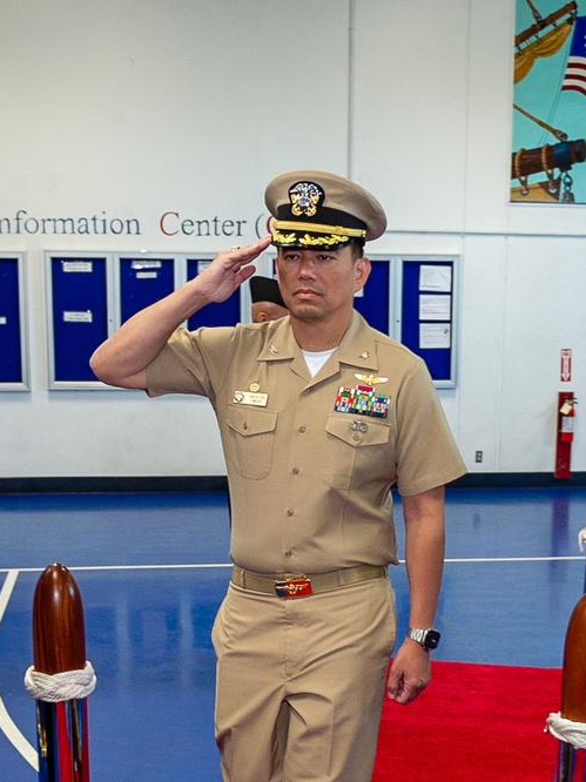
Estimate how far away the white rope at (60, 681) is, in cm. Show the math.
Opposite edges: (25, 685), (96, 679)
Real size ≈ 14.5 cm
Size in pixels = sqrt((96 - 25)^2 + (685 - 679)^2) = 71 px
Focal length ≈ 860 px
Distance from the camera = focal length * real size / size in pixels = 860 * 14.5 / 71 = 175.6 cm
